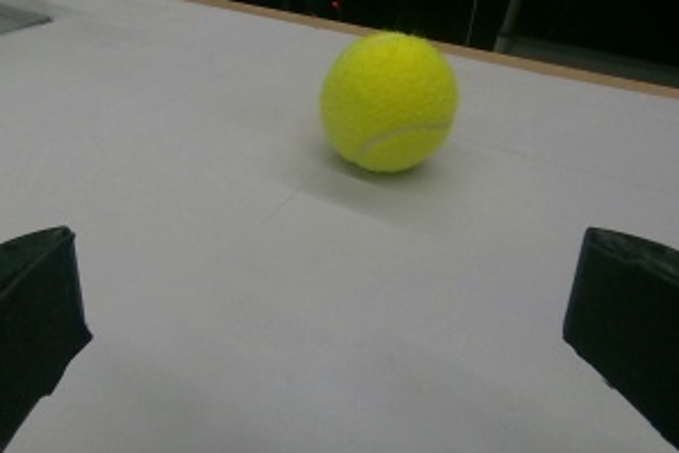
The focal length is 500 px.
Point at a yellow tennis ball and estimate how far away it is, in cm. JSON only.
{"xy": [388, 99], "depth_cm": 21.6}
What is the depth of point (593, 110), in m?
0.336
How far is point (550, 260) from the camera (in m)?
0.209
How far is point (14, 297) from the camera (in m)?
0.069
